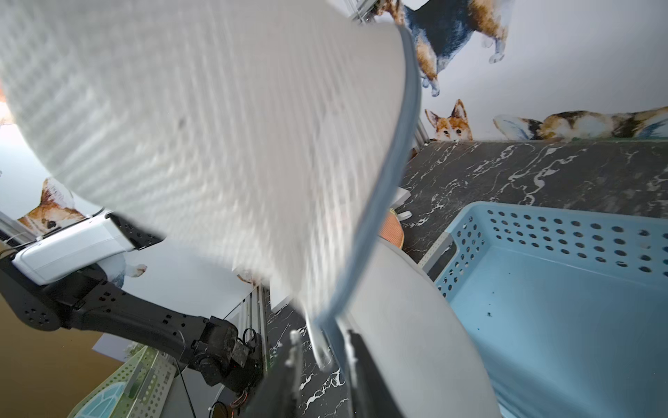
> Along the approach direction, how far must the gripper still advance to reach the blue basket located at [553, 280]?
~167mm
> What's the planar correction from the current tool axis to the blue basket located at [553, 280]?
287mm to the right and 116mm down
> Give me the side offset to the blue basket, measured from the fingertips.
287mm to the right
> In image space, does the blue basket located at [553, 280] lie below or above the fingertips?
above
